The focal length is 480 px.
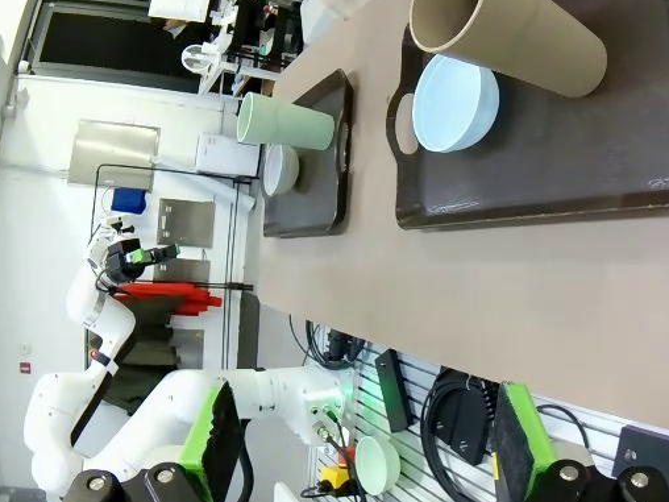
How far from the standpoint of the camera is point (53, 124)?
3765 millimetres

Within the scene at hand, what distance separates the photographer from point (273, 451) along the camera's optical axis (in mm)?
3571

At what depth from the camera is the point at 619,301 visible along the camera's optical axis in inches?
13.18

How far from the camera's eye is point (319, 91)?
0.880 meters

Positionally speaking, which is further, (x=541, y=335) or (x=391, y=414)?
(x=391, y=414)

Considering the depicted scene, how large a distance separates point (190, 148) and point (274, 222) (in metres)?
3.592

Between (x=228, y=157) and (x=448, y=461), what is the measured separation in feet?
12.745

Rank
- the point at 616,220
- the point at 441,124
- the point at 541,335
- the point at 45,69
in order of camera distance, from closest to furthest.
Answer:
the point at 616,220, the point at 541,335, the point at 441,124, the point at 45,69

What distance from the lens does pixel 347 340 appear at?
3.324ft

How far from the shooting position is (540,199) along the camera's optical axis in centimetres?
41.3

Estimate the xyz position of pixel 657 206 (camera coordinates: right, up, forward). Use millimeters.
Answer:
(234, 34, 291)

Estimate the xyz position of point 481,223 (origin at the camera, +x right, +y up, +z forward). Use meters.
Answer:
(0.155, 0.030, 0.490)

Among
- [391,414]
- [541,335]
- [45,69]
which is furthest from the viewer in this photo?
[45,69]

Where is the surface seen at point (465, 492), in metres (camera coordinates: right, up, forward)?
(0.202, -0.379, 0.665)

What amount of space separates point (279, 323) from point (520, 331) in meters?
3.230

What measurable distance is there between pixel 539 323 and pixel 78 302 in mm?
966

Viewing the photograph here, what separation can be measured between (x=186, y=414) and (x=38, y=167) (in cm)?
388.2

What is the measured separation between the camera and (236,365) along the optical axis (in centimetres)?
456.7

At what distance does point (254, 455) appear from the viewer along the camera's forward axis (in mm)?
4001

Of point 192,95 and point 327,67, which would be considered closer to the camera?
point 327,67

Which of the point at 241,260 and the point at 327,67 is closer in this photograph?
the point at 327,67

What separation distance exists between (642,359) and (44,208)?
14.869ft

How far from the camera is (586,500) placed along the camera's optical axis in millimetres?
83
